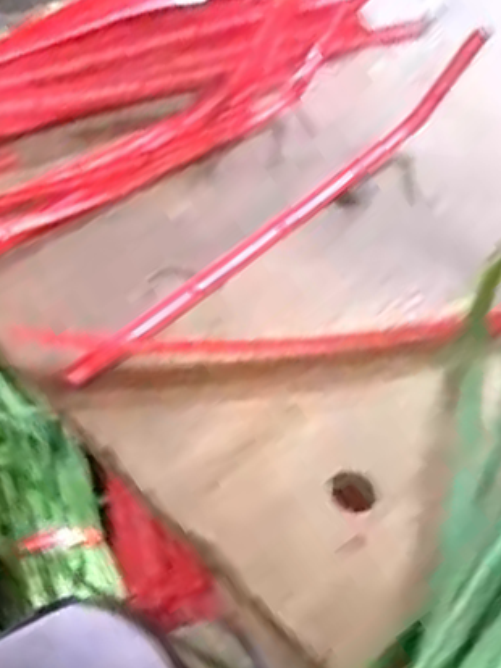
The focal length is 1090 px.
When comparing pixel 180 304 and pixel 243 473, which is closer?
pixel 243 473

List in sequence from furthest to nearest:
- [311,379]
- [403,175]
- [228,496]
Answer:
[403,175] > [311,379] > [228,496]

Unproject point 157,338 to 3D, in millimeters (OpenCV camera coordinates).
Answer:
(-45, 2, 530)

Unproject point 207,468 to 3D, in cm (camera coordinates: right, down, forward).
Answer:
(-1.9, 6.1, 48.8)

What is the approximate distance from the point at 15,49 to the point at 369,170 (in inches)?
8.29

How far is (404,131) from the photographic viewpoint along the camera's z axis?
63.4 centimetres

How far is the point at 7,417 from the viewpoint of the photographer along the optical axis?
31.02 inches

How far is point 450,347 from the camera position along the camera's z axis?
21.23 inches

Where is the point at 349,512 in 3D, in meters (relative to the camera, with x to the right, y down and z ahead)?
(0.044, 0.079, 0.482)

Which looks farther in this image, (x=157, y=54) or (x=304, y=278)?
(x=157, y=54)

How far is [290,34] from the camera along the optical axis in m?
0.667

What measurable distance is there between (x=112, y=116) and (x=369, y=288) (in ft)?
0.606

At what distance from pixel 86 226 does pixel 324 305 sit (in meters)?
0.132

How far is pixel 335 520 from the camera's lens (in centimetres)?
48.1

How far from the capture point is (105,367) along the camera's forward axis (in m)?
0.524

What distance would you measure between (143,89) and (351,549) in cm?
30.8

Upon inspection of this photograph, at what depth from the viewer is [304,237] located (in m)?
0.587

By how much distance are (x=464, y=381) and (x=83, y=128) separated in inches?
10.28

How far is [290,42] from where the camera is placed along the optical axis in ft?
2.185

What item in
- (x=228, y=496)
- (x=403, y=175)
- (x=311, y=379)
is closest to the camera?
(x=228, y=496)

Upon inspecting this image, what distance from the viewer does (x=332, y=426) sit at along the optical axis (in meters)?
0.512

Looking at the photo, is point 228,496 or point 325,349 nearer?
point 228,496

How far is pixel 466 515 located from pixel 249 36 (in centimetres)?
33.7
